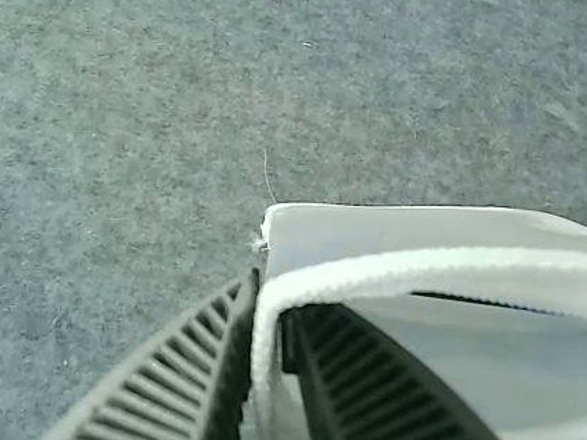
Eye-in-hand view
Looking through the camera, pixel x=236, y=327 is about 0.121 m away.
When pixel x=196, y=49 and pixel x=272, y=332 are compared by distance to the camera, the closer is pixel x=272, y=332.
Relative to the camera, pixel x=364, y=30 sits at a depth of 0.390 m.
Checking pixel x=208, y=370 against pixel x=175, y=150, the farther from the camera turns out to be pixel x=175, y=150.
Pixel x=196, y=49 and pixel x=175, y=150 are 0.068 m apart.
